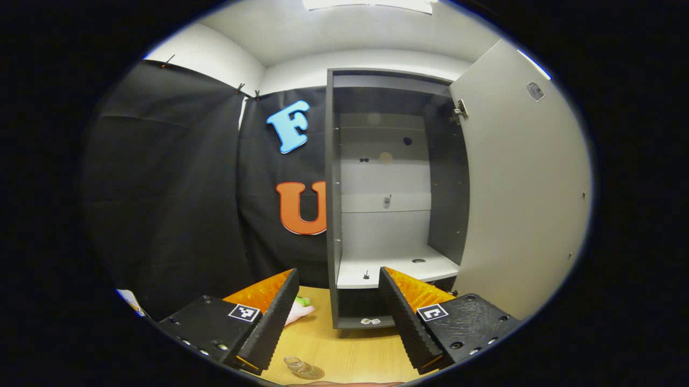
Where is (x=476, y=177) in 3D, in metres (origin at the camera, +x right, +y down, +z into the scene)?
(0.310, -0.042, 0.309)

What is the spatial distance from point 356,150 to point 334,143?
258 millimetres

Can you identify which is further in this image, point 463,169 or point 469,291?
point 463,169

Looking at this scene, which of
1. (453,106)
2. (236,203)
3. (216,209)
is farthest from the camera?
(236,203)

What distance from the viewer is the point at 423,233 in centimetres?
59.7

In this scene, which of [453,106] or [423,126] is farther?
[423,126]

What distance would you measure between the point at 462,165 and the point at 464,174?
2.9 cm

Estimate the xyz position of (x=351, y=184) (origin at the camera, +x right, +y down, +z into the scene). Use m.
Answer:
(0.031, -0.039, 0.615)

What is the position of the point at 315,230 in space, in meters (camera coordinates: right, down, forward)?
(-0.131, 0.200, 0.791)

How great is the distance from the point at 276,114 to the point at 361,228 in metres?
0.839

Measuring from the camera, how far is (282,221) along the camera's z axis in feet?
2.664

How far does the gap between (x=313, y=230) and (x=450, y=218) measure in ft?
1.947

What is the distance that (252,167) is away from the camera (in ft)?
2.771

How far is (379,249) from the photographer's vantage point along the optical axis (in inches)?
23.50

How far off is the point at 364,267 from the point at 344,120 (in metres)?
0.588

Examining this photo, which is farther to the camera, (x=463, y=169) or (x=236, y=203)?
(x=236, y=203)

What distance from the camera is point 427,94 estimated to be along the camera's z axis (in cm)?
34.7

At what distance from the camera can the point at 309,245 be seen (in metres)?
0.789

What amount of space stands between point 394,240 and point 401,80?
60.1 cm

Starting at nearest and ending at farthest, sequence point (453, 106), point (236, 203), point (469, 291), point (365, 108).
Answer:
point (469, 291) → point (453, 106) → point (365, 108) → point (236, 203)

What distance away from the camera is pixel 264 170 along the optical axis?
84.1 centimetres

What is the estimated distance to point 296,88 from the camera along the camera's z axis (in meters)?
0.863

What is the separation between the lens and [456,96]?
0.314 m
